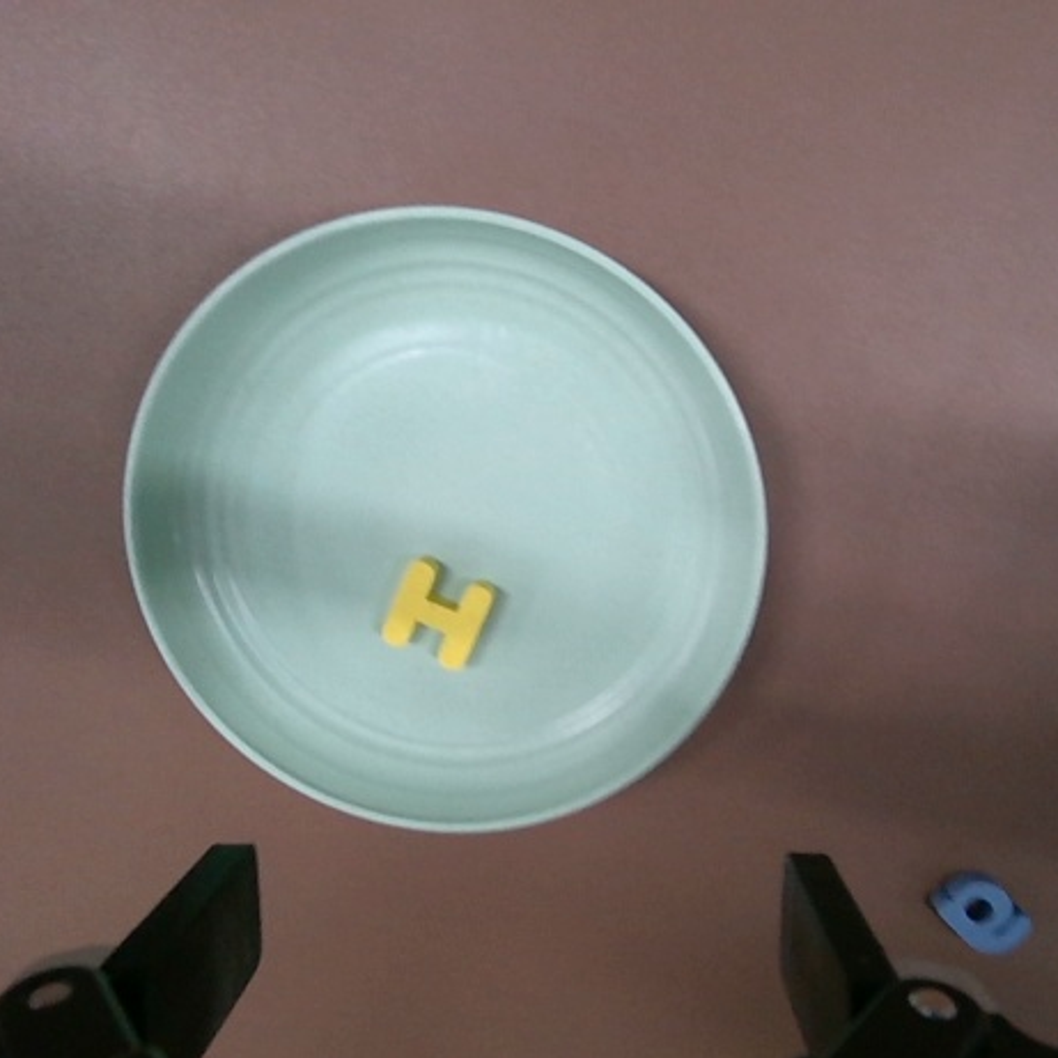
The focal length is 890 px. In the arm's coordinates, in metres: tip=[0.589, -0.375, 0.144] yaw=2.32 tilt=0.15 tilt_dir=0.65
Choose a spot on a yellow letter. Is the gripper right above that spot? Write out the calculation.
Yellow letter: pixel (416, 607)
Going straight down, the gripper lands at: (554, 640)
Error right in the picture ≈ -0.045 m
Error up in the picture ≈ 0.015 m
Picture right, in the arm's axes = (cos(yaw), sin(yaw)) = (cos(2.32), sin(2.32)) = (-0.681, 0.732)
Picture up, in the arm's axes = (-sin(yaw), cos(yaw)) = (-0.732, -0.681)
Move = error right × picture right + error up × picture up = -0.045 × (-0.681, 0.732) + 0.015 × (-0.732, -0.681) = (0.020, -0.043) m
New position = tip + move = (0.589, -0.375) + (0.020, -0.043) = (0.609, -0.418) m
Length of the move = √(0.020² + (-0.043)²) = 0.047 m
Lined up (within 0.02 m)? 0.047 ≥ 0.02, so no
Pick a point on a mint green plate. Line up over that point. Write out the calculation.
Mint green plate: pixel (446, 384)
Going straight down, the gripper lands at: (554, 640)
Error right in the picture ≈ -0.032 m
Error up in the picture ≈ 0.087 m
Picture right, in the arm's axes = (cos(yaw), sin(yaw)) = (cos(2.32), sin(2.32)) = (-0.681, 0.732)
Picture up, in the arm's axes = (-sin(yaw), cos(yaw)) = (-0.732, -0.681)
Move = error right × picture right + error up × picture up = -0.032 × (-0.681, 0.732) + 0.087 × (-0.732, -0.681) = (-0.042, -0.083) m
New position = tip + move = (0.589, -0.375) + (-0.042, -0.083) = (0.547, -0.458) m
Length of the move = √((-0.042)² + (-0.083)²) = 0.093 m
Lined up already (within 0.02 m)? 0.093 ≥ 0.02, so no
